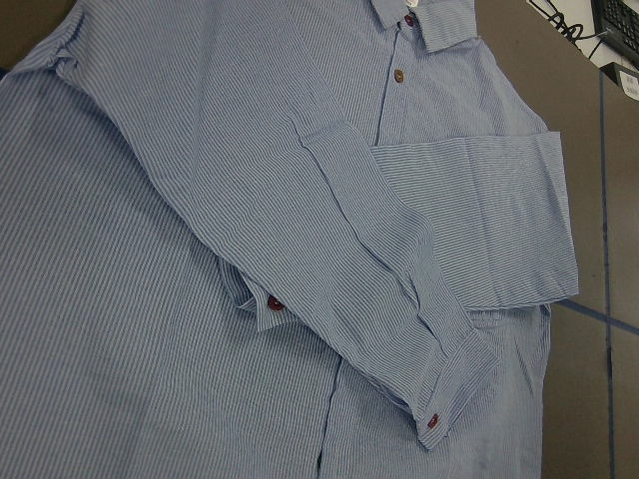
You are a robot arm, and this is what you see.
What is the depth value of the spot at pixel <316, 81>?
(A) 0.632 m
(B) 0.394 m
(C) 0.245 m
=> B
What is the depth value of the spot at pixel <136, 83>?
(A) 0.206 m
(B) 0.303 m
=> B
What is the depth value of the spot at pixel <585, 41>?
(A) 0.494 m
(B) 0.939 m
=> B
